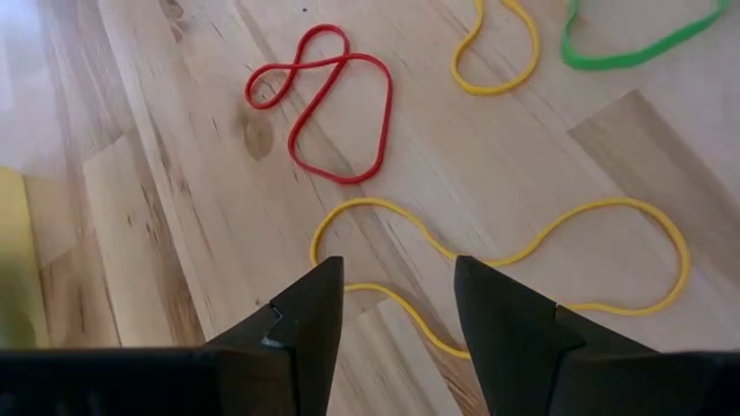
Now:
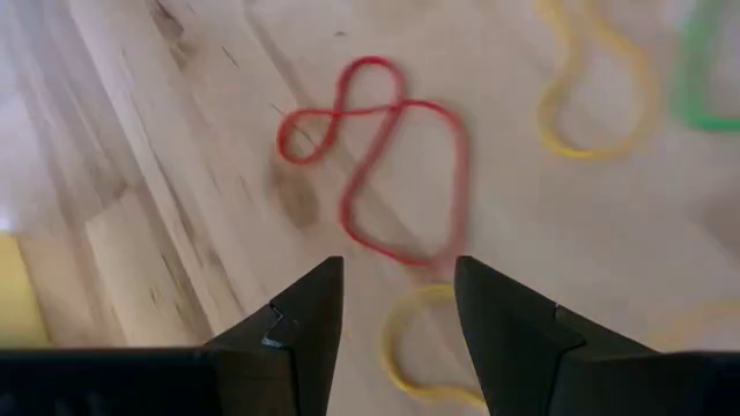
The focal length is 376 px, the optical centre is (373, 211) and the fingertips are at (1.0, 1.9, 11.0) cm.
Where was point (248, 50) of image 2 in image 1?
[231, 25]
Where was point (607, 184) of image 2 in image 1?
[505, 114]
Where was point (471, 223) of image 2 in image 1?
[394, 148]
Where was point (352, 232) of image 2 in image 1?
[297, 159]
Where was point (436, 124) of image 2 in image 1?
[371, 72]
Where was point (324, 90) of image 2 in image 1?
[287, 52]
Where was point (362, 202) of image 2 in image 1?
[308, 135]
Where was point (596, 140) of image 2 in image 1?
[497, 80]
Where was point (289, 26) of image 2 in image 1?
[267, 6]
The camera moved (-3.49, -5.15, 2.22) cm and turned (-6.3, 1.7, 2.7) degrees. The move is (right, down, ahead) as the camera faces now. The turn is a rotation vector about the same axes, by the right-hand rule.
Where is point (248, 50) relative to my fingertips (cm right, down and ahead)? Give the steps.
Same point in image 1: (231, 25)
Lens distortion: small
Without the rotation = (231, 25) rotated by (6.3, -1.7, -2.7) degrees = (198, -25)
Parallax in y = -25 − 50 = -75 px
Pixels from centre = -25 − 211 = -236 px
Depth = (focal length × move down − pixels from centre × move ahead) ÷ parallax = (376 × (-5.15) − (-236) × 2.22) ÷ (-75) = (-1936.4 − (-523.92)) ÷ (-75) = -1412.48 ÷ (-75) = 18.8 cm
Right of the camera = (x − centre x) × depth ÷ focal length = (248 − 373) × 18.8 ÷ 376 = -6.2 cm
Down from the camera = (y − centre y) × depth ÷ focal length = (50 − 211) × 18.8 ÷ 376 = -8.1 cm
From the fingertips = (right, down, depth) − fingertips = (-6.2, -8.1, 18.8) − (1.0, 1.9, 11.0) = (-7.2, -10.0, 7.8) cm
Is that point where the fingertips would close? no
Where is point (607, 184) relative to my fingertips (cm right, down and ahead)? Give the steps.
Same point in image 1: (505, 114)
Lens distortion: small
Without the rotation = (505, 114) rotated by (6.3, -1.7, -2.7) degrees = (491, 64)
Parallax in y = 64 − 184 = -120 px
Pixels from centre = 64 − 211 = -147 px
Depth = (focal length × move down − pixels from centre × move ahead) ÷ parallax = (376 × (-5.15) − (-147) × 2.22) ÷ (-120) = (-1936.4 − (-326.34)) ÷ (-120) = -1610.06 ÷ (-120) = 13.4 cm
Right of the camera ≈ 8.5 cm
Down from the camera ≈ -1.0 cm
From the fingertips = (right, down, depth) − fingertips = (8.5, -1.0, 13.4) − (1.0, 1.9, 11.0) = (7.5, -2.9, 2.4) cm
Is that point where the fingertips would close? no
